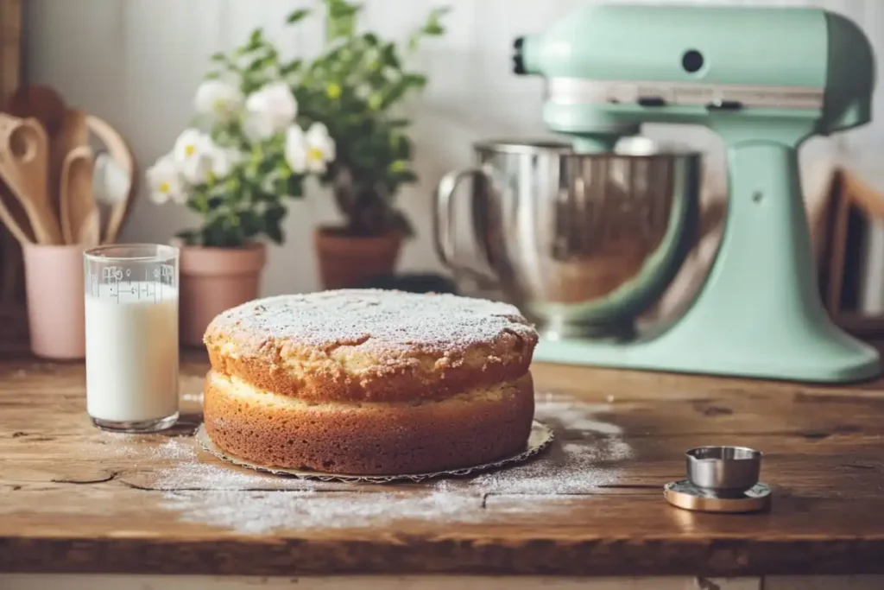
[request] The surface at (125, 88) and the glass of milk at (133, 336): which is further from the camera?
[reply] surface at (125, 88)
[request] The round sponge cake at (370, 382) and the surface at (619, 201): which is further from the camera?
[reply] surface at (619, 201)
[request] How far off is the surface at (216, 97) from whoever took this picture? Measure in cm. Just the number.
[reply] 158.0
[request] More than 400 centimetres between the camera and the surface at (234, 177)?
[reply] Nope
